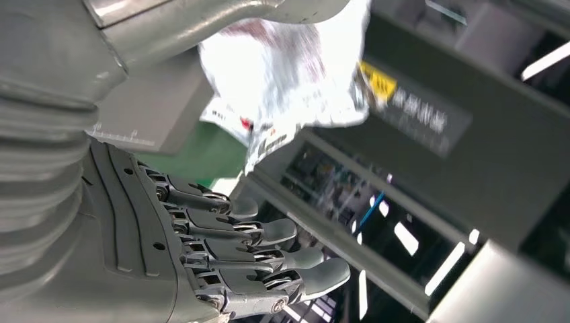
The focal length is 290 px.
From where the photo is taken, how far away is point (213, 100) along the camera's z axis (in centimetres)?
41.0
